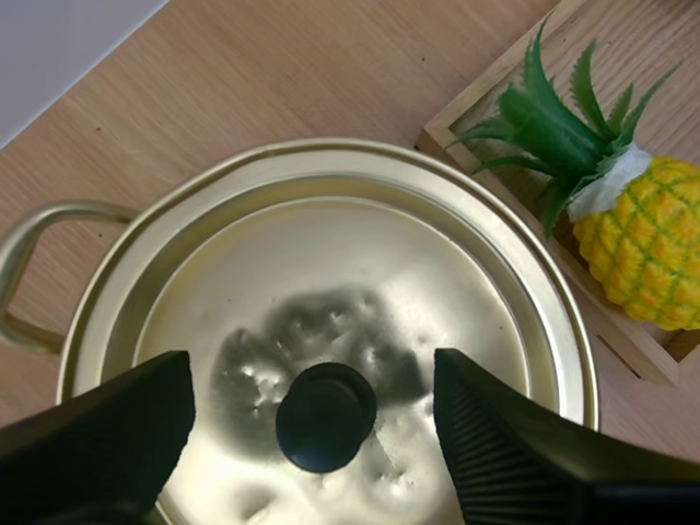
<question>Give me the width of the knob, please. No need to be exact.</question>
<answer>2cm</answer>
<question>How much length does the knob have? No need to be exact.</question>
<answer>3cm</answer>
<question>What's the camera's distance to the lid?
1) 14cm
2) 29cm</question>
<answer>1</answer>
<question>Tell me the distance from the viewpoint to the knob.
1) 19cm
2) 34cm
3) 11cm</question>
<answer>3</answer>
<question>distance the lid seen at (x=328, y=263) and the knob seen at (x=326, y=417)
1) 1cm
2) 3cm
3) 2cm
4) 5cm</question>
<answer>4</answer>
